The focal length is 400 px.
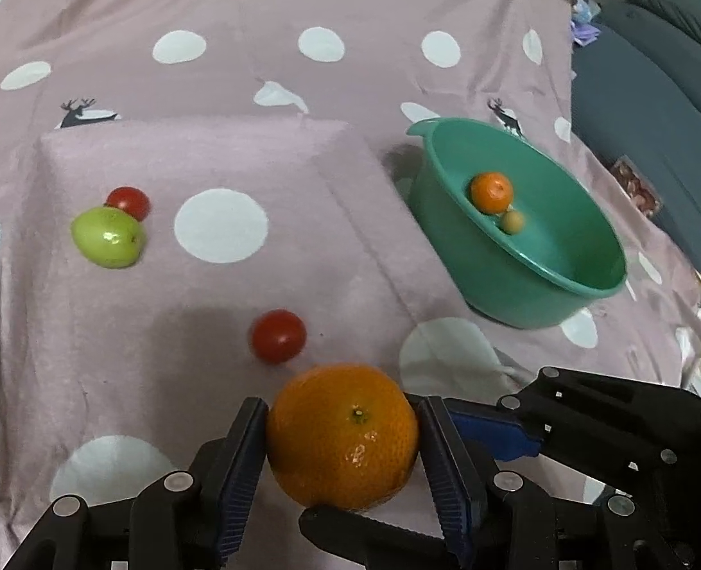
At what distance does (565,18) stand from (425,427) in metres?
0.83

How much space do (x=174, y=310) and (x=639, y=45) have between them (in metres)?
1.12

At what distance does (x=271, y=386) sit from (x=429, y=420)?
0.411ft

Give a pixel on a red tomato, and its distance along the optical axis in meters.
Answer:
(276, 335), 0.207 meters

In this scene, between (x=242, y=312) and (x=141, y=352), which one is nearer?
(x=141, y=352)

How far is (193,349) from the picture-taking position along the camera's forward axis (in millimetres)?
208

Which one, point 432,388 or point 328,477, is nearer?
point 328,477

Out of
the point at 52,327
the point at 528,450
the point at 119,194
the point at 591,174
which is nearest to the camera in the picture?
the point at 528,450

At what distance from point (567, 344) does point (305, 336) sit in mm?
236

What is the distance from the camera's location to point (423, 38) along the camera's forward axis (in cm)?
54.6

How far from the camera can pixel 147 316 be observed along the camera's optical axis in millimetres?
210

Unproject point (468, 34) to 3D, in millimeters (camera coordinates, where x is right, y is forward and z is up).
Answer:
(199, 552, 426)

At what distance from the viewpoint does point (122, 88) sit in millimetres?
334

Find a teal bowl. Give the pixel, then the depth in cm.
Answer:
[536,303], 25.3 cm

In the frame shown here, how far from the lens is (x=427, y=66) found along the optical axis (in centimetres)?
55.0

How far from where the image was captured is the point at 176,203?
0.879 ft

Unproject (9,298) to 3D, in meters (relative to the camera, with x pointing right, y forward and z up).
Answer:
(-0.187, 0.158, -0.004)

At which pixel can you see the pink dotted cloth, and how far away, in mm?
(221, 59), 411 mm

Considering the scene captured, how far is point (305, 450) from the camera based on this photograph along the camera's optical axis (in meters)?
0.10

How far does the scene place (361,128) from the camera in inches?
15.99

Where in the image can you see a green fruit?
[109, 239]
